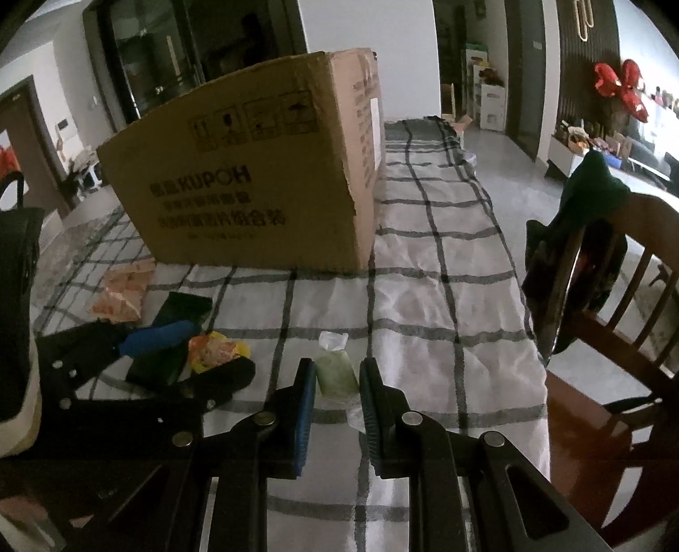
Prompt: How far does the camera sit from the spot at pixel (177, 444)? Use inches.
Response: 2.3in.

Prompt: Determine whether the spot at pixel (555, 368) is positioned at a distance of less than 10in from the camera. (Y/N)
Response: N.

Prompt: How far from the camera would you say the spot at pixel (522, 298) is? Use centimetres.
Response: 15.8cm.

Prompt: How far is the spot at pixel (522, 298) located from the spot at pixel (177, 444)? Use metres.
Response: 0.201m.

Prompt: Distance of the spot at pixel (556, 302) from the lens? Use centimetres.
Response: 19.7cm.

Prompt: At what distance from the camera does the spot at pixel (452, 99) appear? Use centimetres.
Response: 137.7cm.

